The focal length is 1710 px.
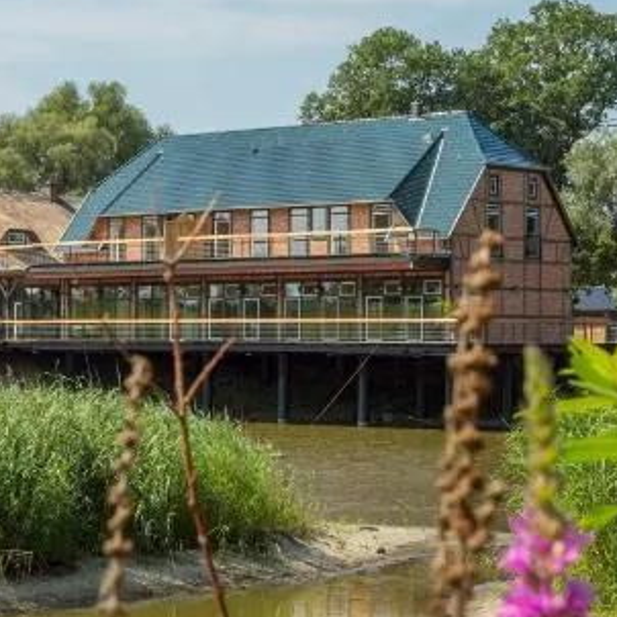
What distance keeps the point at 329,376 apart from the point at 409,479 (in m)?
17.1

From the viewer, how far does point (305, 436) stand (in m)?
39.5

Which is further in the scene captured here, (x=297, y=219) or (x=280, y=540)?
(x=297, y=219)

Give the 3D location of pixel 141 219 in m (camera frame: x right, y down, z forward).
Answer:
(-5.19, -2.77, 53.21)

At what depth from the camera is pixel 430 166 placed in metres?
48.5

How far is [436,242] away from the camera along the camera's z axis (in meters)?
45.2

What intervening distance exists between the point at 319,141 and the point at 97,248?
7955mm

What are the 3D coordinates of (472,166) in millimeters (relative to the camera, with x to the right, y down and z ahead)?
(4478, -3872, 46833)

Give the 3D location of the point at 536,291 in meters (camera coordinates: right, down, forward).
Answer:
(6.30, -0.49, 47.74)

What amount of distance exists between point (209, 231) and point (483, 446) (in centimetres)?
5226

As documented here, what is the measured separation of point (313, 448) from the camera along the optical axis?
36.0 m

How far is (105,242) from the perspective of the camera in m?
51.4

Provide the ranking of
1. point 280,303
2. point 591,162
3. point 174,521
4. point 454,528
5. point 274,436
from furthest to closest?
point 591,162
point 280,303
point 274,436
point 174,521
point 454,528

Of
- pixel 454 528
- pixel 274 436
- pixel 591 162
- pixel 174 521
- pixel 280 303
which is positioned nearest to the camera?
pixel 454 528

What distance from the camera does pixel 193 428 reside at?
2119cm

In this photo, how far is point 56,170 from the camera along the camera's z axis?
242 ft

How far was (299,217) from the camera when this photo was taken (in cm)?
4970

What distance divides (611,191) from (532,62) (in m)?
11.2

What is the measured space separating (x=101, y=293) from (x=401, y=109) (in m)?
22.6

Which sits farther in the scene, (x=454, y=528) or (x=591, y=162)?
(x=591, y=162)

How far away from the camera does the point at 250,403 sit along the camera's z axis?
4643 centimetres

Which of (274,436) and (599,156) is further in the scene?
(599,156)

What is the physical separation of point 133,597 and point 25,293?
3881 cm
